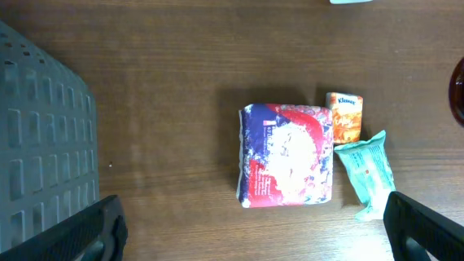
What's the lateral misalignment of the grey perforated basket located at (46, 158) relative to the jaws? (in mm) 190 millimeters to the left
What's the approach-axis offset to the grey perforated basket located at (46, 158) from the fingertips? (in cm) Around 12.4 centimeters
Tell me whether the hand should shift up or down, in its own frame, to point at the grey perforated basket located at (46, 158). Down
